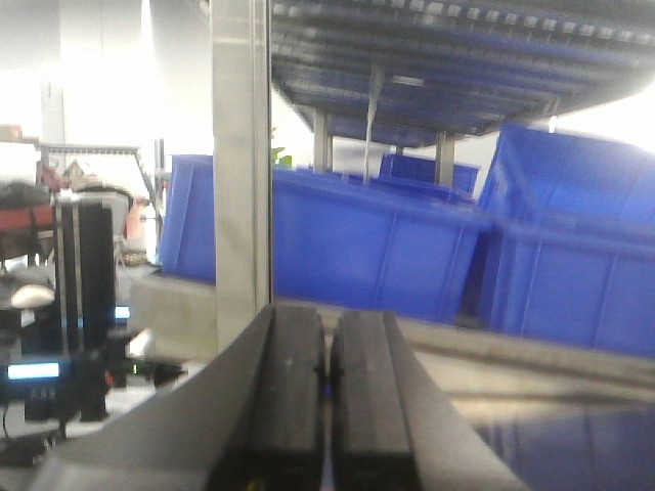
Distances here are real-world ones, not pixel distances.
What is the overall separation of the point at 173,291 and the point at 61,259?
93.8 centimetres

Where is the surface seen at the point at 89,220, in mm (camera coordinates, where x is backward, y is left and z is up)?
(-1497, 666, 3)

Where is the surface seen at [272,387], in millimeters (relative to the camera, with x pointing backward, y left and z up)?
(-83, 7, -27)

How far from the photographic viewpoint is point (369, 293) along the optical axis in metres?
0.720

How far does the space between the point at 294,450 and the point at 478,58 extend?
1.293 m

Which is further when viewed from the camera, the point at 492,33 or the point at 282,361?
the point at 492,33

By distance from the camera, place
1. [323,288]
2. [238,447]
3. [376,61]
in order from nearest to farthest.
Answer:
[238,447] < [323,288] < [376,61]

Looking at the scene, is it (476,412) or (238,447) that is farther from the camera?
(476,412)

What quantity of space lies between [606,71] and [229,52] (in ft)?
3.197

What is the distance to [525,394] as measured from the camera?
615 mm

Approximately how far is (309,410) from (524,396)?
2.032ft

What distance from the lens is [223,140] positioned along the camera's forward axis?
0.577 metres

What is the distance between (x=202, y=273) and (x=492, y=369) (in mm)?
394

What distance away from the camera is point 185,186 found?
0.684 meters

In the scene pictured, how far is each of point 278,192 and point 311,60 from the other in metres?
0.897

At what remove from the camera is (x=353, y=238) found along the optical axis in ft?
2.338

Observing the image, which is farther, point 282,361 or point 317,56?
point 317,56

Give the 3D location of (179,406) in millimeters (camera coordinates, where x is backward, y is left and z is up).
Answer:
(-72, 19, -26)

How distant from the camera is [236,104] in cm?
57.1

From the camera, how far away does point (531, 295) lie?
2.210 feet

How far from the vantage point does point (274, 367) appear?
0.290ft

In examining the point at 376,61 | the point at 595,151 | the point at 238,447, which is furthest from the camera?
the point at 376,61

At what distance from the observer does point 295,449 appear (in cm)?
6.9
